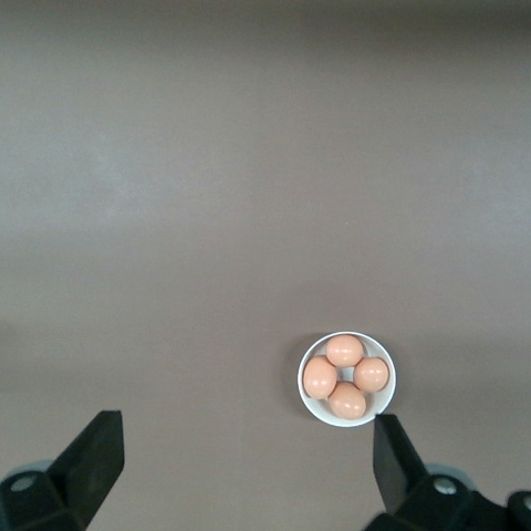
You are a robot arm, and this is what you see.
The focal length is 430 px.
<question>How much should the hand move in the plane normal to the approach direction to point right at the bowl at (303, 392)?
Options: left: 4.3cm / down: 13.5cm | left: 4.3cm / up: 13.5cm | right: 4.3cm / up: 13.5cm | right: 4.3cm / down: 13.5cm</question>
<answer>right: 4.3cm / down: 13.5cm</answer>
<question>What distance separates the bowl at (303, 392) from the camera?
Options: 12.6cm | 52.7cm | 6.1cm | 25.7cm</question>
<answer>52.7cm</answer>
